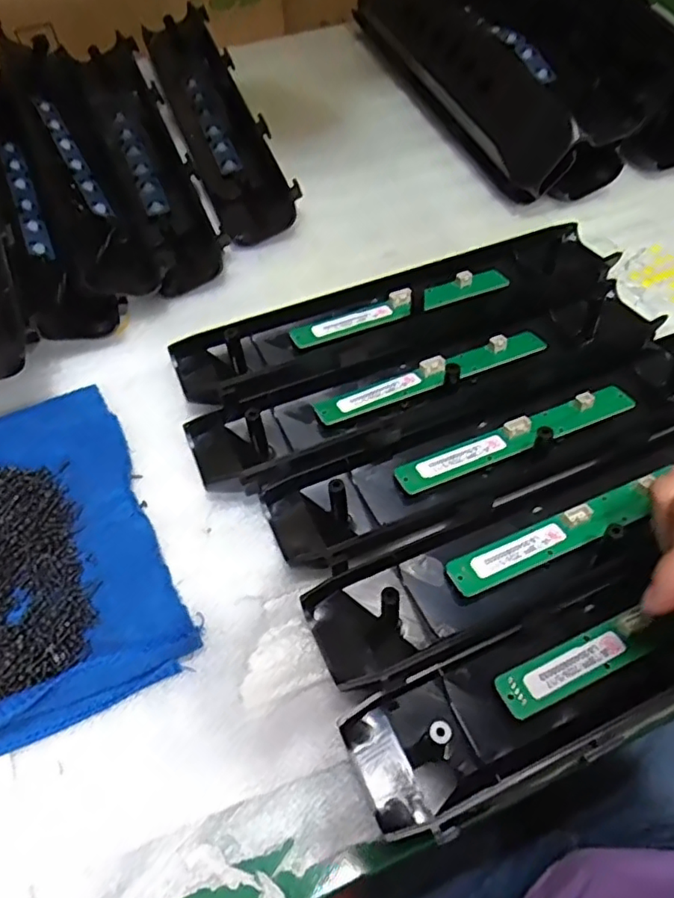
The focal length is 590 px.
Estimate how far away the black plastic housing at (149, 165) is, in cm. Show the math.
Opposite edges: (108, 49), (199, 287)
Real size ≈ 18.0 cm
Size in pixels = √((199 - 108)² + (287 - 49)²) = 255 px
Depth = focal length · real size / size in pixels = 590 · 18.0 / 255 = 41.6 cm
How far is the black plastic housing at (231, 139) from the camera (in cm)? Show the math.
Opposite edges: (165, 15), (280, 233)
Real size ≈ 18.4 cm
Size in pixels = √((280 - 165)² + (233 - 15)²) = 246 px
Depth = focal length · real size / size in pixels = 590 · 18.4 / 246 = 44.1 cm
